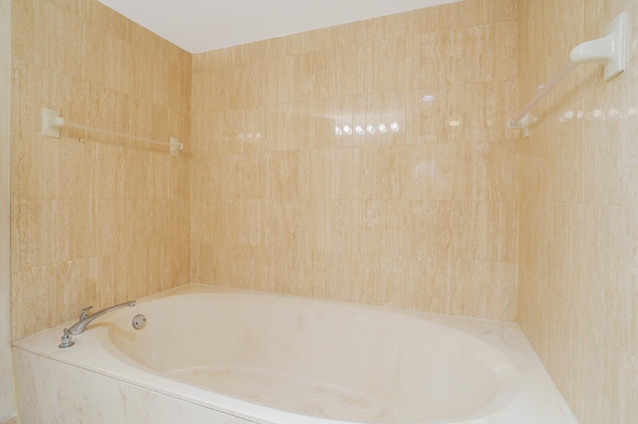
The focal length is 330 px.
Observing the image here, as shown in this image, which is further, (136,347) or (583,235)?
(136,347)

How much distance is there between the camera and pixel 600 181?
0.80m

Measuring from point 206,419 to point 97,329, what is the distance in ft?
2.86

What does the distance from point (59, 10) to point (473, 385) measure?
8.19 feet

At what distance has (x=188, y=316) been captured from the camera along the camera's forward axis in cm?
205

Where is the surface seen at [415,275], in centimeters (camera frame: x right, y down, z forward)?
(52, 34, 182)

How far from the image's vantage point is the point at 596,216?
82 centimetres

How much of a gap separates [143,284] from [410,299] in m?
1.60

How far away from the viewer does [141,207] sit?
2.04 meters

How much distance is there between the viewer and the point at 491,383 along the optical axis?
124cm

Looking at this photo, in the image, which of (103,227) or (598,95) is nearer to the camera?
(598,95)

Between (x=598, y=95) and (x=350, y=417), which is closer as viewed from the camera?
(x=598, y=95)

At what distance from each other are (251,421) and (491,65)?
1.84 meters

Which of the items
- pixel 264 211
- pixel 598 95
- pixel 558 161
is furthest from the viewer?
pixel 264 211

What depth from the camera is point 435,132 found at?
5.78ft

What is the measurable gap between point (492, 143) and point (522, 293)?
73cm

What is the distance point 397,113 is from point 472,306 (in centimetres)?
109

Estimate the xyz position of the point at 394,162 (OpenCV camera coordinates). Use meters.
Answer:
(0.41, -0.27, 1.84)

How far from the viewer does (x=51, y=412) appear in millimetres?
1348

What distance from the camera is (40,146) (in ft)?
4.99

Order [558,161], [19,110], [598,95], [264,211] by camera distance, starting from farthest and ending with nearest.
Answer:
[264,211] → [19,110] → [558,161] → [598,95]

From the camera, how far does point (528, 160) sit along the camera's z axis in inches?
57.4

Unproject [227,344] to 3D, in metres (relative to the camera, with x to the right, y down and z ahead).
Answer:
(-0.56, 0.81, 2.04)
